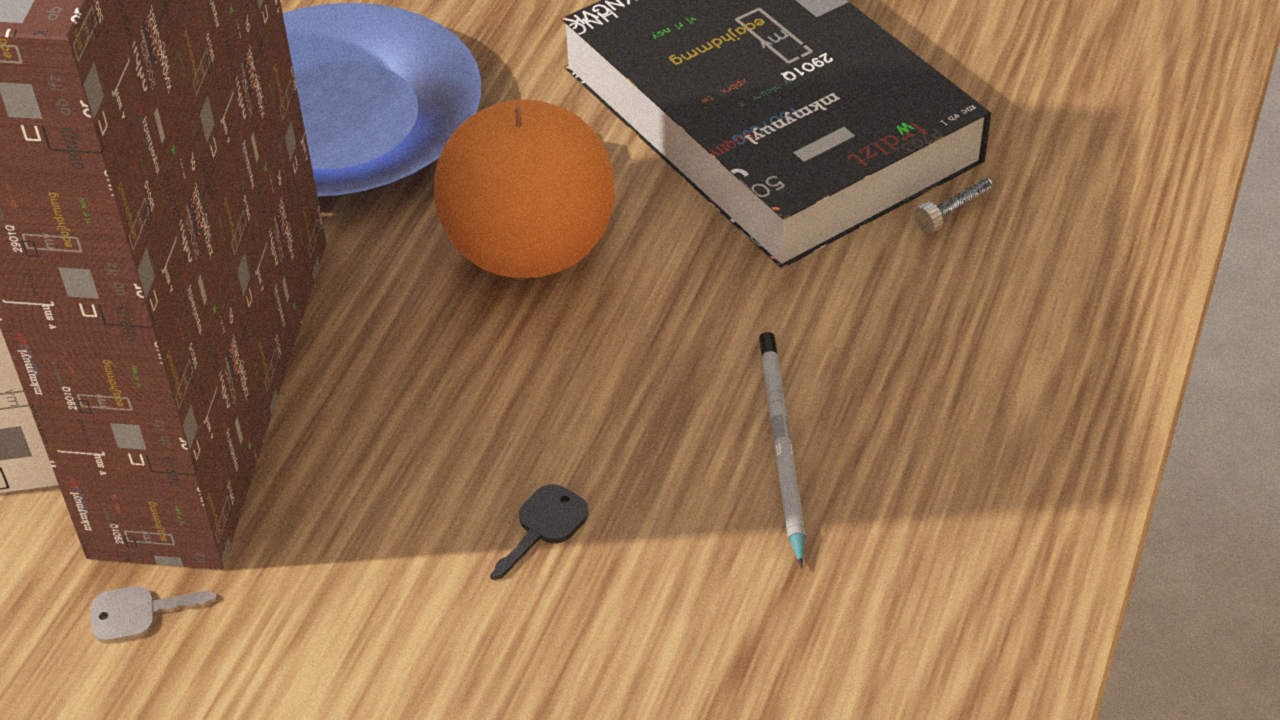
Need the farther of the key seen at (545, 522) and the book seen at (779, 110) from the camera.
book

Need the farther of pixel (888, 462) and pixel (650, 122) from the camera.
pixel (650, 122)

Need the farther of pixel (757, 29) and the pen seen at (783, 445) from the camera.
pixel (757, 29)

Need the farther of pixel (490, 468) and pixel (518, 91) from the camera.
pixel (518, 91)

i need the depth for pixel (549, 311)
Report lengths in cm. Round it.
92

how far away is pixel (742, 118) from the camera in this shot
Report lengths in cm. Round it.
96

